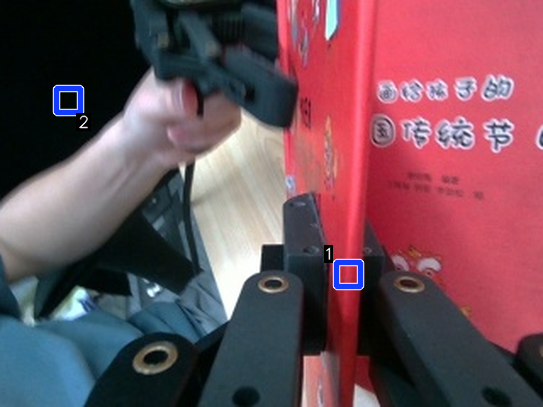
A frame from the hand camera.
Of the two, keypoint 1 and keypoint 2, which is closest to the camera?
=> keypoint 1
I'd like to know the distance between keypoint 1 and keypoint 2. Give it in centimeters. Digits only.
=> 64.9
